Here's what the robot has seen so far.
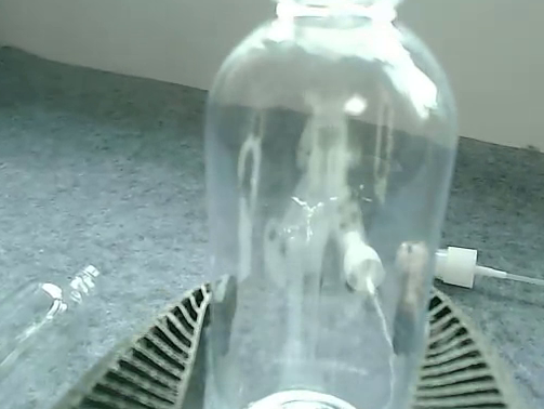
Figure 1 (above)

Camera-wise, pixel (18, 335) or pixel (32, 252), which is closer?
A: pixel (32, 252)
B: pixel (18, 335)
B: pixel (18, 335)
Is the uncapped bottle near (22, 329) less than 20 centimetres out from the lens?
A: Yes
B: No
B: No
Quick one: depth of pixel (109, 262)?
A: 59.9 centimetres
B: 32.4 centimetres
B: 32.4 centimetres
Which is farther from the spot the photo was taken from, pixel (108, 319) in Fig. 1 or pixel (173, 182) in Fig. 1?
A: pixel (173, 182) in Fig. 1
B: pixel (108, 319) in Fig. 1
A: pixel (173, 182) in Fig. 1
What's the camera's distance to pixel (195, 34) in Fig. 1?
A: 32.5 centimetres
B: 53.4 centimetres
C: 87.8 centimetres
B: 53.4 centimetres
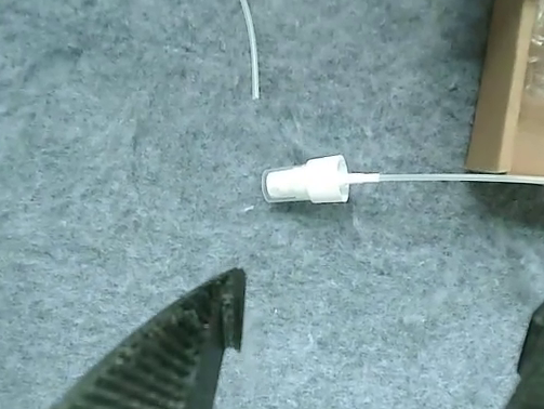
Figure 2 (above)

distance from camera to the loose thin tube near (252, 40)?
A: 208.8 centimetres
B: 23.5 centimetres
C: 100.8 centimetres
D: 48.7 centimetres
B: 23.5 centimetres
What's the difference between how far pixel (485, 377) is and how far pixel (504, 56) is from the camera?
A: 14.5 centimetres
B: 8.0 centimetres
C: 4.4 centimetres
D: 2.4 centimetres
C: 4.4 centimetres
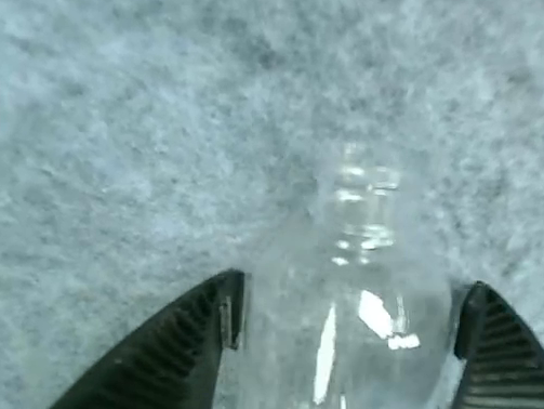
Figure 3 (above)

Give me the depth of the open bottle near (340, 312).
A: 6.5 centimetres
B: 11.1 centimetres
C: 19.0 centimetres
B: 11.1 centimetres
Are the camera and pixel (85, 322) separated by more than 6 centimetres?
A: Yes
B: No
A: Yes
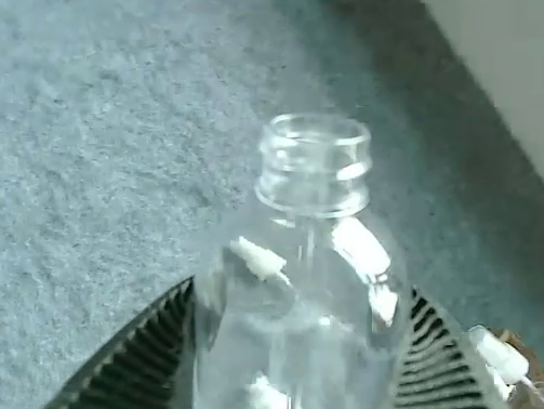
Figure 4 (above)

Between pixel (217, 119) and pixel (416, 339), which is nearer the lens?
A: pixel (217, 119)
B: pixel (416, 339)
B: pixel (416, 339)
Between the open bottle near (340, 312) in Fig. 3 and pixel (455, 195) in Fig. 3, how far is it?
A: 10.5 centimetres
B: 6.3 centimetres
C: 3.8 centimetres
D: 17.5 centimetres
C: 3.8 centimetres
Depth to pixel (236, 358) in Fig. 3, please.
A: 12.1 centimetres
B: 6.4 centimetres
A: 12.1 centimetres
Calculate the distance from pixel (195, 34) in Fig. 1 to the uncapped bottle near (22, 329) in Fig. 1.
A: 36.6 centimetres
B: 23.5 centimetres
A: 36.6 centimetres
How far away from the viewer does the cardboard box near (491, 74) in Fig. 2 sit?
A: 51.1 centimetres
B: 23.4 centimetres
B: 23.4 centimetres
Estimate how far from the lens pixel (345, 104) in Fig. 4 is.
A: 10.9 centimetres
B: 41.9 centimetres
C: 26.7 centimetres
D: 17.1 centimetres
B: 41.9 centimetres
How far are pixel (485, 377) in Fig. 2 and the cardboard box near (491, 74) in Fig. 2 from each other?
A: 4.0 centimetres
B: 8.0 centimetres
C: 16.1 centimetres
C: 16.1 centimetres
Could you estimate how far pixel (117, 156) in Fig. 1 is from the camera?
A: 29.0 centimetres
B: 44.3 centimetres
B: 44.3 centimetres
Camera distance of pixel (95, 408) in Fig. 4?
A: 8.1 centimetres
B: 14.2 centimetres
A: 8.1 centimetres
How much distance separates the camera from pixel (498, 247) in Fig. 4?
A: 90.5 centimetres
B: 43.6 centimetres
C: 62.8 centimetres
B: 43.6 centimetres
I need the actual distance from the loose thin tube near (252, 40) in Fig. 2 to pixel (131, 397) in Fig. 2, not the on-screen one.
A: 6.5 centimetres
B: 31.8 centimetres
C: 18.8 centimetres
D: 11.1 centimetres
C: 18.8 centimetres
